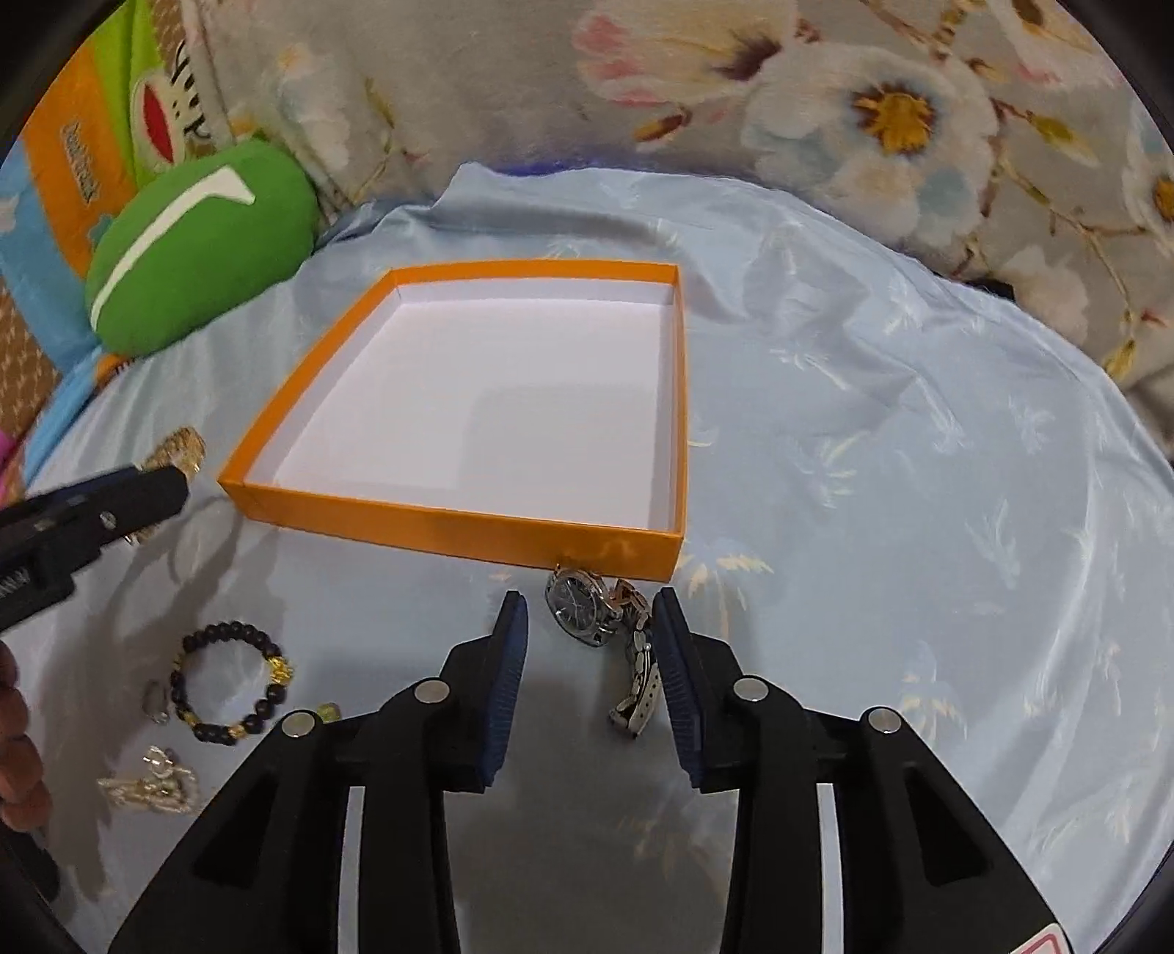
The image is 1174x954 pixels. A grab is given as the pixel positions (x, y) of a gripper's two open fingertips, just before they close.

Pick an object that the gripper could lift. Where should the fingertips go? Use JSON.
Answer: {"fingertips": [[487, 510], [514, 599]]}

